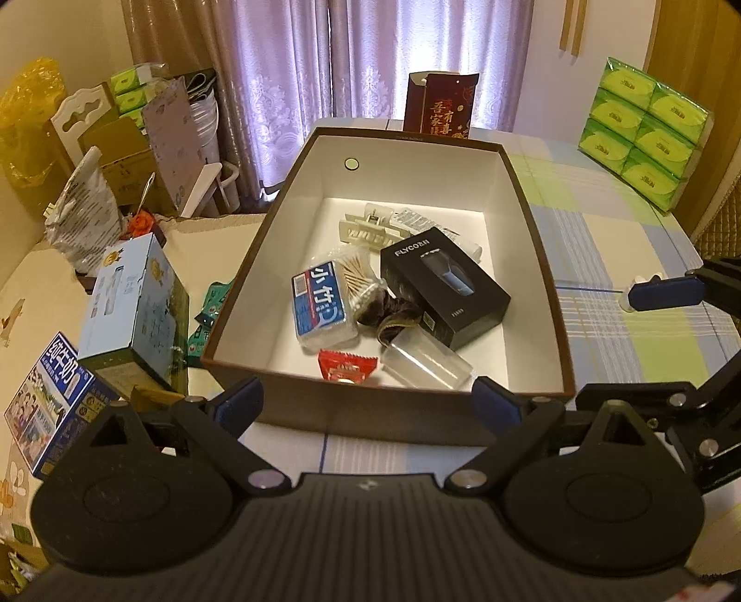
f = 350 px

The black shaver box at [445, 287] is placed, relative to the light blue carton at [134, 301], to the right in this shot.
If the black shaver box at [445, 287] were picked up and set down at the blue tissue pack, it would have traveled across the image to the left.
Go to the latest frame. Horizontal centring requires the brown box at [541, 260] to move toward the left.
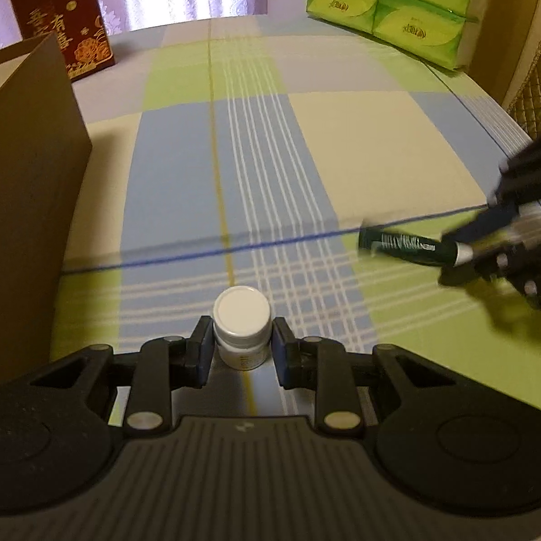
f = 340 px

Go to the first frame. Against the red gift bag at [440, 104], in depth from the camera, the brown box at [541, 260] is closer.
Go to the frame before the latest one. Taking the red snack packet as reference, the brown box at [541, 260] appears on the right side in the photo.
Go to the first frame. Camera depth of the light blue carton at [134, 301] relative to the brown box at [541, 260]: farther.
